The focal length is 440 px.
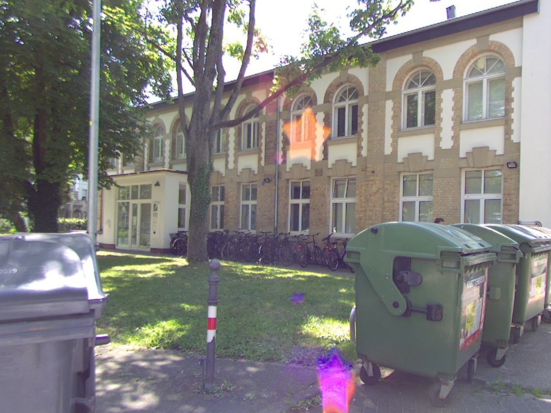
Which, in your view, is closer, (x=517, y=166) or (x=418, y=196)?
(x=517, y=166)

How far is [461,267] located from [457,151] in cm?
1150

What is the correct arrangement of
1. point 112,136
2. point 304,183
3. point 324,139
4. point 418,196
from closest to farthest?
point 418,196 < point 112,136 < point 324,139 < point 304,183

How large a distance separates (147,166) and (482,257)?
23201 millimetres

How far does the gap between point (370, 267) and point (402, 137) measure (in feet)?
40.1

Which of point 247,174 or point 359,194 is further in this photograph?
point 247,174

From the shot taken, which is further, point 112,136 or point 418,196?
point 112,136

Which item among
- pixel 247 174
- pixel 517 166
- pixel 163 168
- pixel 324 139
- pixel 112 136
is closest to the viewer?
pixel 517 166

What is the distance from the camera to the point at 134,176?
865 inches

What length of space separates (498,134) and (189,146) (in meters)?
9.44

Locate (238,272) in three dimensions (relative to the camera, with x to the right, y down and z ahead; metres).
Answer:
(-0.89, 1.53, 10.53)

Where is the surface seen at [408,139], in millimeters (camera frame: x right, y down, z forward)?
(4521, -2183, 14936)

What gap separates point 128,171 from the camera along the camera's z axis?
26247 millimetres

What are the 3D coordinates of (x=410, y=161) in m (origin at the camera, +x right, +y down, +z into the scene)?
(4.54, -1.44, 14.65)

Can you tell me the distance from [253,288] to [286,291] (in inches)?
26.5

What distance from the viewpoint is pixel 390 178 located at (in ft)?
49.9

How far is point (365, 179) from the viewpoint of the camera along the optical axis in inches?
623

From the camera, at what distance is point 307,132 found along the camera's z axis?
1834 cm

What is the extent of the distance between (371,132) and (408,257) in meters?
12.7

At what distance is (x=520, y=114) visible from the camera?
41.4 feet

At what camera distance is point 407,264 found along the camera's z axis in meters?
3.56

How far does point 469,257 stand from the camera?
10.9ft

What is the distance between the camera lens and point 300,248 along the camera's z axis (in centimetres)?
1485
